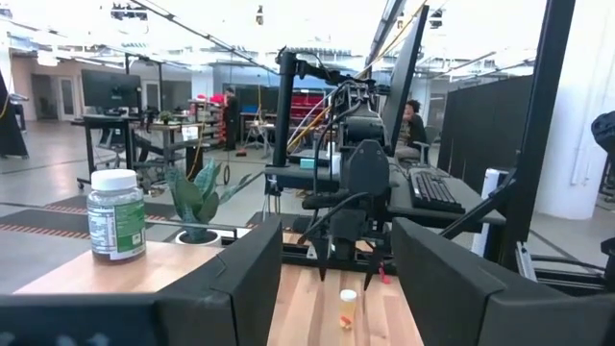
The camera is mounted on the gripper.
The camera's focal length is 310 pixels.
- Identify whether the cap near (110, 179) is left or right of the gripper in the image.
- Left.
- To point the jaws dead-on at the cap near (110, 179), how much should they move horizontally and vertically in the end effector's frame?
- 25.8cm to the left, 7.9cm down.
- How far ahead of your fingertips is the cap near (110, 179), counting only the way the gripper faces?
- 26.0cm.
